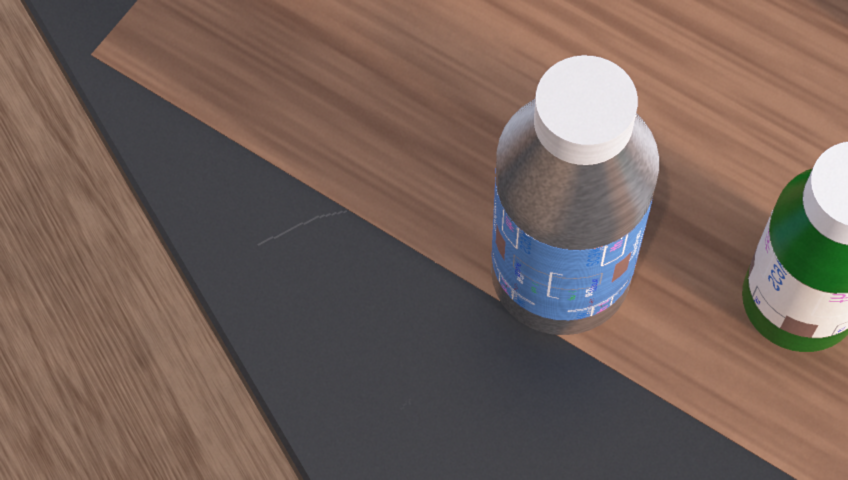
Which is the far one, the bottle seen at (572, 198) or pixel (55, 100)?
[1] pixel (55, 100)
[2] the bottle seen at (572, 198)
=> [1]
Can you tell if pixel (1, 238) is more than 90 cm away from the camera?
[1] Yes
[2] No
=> [1]
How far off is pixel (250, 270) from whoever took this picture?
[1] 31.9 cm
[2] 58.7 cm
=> [2]
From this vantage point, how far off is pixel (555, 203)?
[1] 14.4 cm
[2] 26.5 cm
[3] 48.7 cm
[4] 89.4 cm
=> [3]
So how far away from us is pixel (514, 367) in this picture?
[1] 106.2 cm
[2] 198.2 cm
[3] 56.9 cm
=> [3]
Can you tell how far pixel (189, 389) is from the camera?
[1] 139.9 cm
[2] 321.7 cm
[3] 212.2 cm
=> [1]
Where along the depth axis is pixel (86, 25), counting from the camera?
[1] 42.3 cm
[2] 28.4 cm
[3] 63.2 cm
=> [3]
